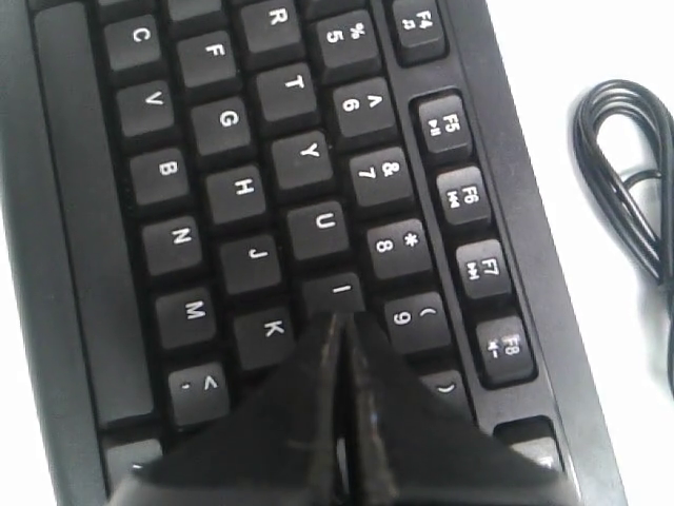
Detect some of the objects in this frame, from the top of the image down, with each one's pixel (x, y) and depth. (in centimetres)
- black keyboard: [187, 185]; 13.7 cm
- coiled black cable: [654, 251]; 14.6 cm

